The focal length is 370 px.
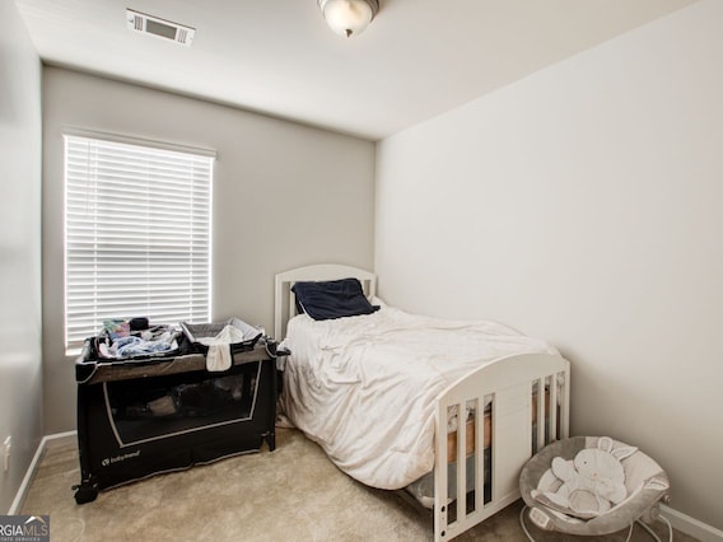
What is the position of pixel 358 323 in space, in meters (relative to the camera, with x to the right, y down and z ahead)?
(-0.02, 0.42, 2.93)

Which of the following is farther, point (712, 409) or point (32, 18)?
point (32, 18)

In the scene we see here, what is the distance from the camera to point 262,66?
7.64 feet

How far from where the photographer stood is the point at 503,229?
8.30 ft

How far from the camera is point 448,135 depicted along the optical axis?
9.69 feet

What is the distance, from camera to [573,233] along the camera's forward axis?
2120mm

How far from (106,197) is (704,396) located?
363 cm

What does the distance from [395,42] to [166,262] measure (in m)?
2.18

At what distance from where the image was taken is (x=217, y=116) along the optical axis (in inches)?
116

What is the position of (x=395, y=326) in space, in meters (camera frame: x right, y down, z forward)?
(0.26, 0.42, 2.79)

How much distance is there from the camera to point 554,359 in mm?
1944

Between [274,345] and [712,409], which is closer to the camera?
[712,409]

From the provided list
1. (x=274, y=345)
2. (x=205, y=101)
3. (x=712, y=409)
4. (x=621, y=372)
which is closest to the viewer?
(x=712, y=409)

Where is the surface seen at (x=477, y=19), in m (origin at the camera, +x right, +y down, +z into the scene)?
(0.59, -1.26, 1.81)

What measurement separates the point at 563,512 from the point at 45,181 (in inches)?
133

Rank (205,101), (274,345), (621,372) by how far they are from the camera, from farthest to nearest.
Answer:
1. (205,101)
2. (274,345)
3. (621,372)

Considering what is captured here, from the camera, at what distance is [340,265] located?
3574 millimetres

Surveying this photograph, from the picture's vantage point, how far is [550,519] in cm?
144

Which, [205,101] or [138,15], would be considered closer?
[138,15]

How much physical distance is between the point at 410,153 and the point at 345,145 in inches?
26.1

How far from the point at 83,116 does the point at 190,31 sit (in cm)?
107

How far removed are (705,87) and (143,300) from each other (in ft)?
11.5

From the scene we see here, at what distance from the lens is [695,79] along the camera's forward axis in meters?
1.64
